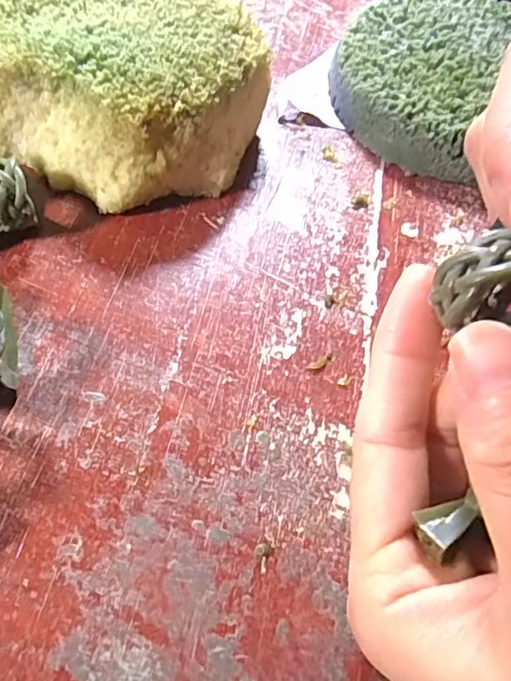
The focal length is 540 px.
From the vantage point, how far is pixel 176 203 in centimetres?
20.7

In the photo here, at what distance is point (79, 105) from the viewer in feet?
0.589

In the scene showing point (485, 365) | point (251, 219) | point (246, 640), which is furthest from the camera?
point (251, 219)

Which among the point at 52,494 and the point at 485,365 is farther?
the point at 52,494

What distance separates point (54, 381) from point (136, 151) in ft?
0.275

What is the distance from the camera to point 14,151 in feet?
0.665

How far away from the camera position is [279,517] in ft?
0.516

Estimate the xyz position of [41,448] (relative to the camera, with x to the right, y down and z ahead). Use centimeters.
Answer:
(-6.5, 3.2, 15.8)

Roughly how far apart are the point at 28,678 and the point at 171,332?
0.105 meters

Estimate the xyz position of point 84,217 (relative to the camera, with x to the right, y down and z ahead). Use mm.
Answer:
(-65, -47, 199)

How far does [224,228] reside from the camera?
20.5cm

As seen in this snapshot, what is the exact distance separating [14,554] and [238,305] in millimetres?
104

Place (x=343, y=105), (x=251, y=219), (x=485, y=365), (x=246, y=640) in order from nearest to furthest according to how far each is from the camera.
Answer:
(x=485, y=365)
(x=246, y=640)
(x=251, y=219)
(x=343, y=105)

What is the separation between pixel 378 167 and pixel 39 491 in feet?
0.591

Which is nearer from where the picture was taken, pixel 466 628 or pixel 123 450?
pixel 466 628

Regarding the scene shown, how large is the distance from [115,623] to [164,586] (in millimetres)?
15

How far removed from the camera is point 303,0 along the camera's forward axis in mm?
280

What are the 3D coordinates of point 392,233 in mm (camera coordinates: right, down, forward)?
(53, -42, 213)

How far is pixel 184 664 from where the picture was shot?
0.137 metres

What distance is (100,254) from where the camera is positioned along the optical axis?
0.193 metres

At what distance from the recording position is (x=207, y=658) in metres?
0.138

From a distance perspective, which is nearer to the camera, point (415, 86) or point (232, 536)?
point (232, 536)

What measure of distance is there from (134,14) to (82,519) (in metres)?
0.176
